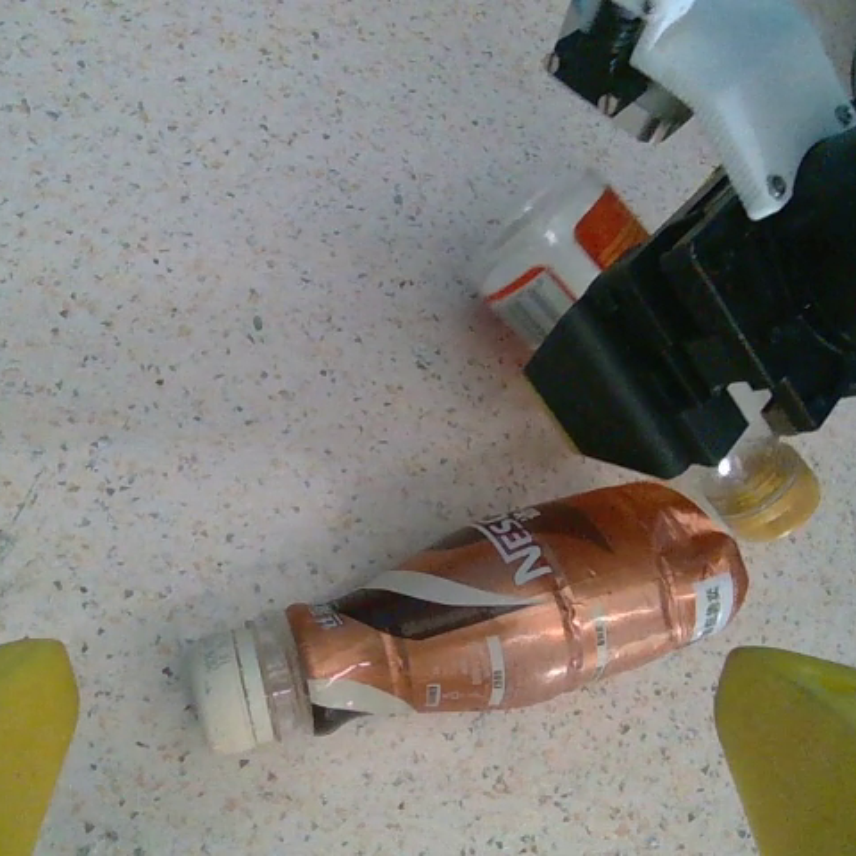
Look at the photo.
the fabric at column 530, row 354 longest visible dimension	Not in this picture.
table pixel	column 223, row 321
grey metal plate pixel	No grey metal plate visible.
